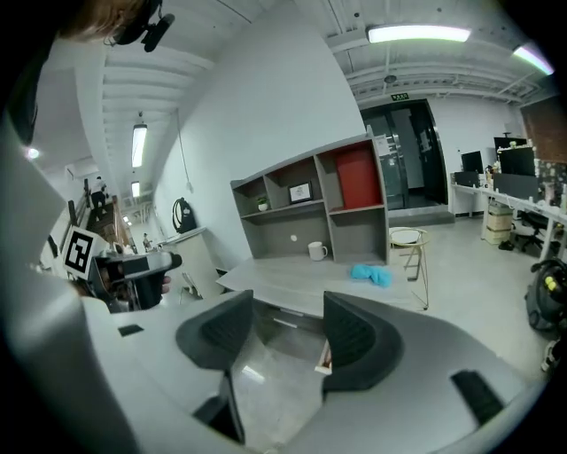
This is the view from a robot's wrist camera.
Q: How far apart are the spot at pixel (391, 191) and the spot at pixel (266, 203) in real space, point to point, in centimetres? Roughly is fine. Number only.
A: 322
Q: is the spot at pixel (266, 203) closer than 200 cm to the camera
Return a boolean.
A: true
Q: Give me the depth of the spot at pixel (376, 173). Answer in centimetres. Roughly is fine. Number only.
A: 53
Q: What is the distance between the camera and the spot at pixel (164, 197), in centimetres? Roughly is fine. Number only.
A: 242
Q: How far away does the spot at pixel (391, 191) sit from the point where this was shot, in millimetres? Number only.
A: 2640
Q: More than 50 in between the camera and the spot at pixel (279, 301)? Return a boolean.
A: false
